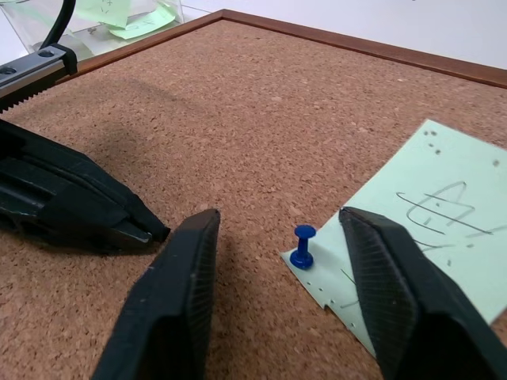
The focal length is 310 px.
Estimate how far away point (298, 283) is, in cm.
9.7
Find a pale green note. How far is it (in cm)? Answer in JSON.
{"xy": [432, 207], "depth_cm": 11.3}
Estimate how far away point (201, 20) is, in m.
0.285
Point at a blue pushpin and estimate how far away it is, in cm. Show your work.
Position in the image: (303, 246)
Opposite edges: (300, 268), (305, 225)
Span in the image = √((305 − 300)² + (268 − 225)²) = 43 px
True span ≈ 1.4 cm
Depth = focal length × true span ÷ span in the image = 310 × 1.4 ÷ 43 = 10.1 cm
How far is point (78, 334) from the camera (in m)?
0.092
